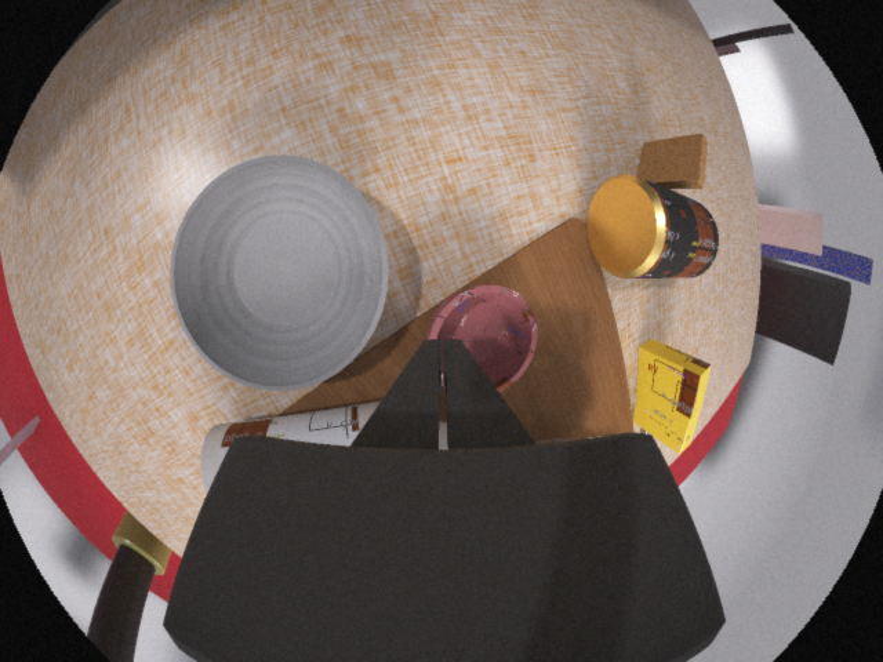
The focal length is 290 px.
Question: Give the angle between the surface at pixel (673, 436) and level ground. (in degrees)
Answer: about 90 degrees

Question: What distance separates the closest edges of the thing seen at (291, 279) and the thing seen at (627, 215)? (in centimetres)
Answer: about 15.2 cm

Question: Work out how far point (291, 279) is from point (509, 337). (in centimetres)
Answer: about 14.4 cm

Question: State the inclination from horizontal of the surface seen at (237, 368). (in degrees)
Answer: about 64 degrees

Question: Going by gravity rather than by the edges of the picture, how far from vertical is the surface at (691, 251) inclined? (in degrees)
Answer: about 70 degrees

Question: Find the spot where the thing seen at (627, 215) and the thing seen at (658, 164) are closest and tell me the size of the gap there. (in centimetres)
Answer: about 0.4 cm

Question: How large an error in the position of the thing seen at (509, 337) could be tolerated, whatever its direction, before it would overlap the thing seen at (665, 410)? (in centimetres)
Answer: about 16.5 cm

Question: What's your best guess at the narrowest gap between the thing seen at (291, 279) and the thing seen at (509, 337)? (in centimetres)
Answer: about 2.8 cm

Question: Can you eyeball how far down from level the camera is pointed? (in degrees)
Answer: about 67 degrees

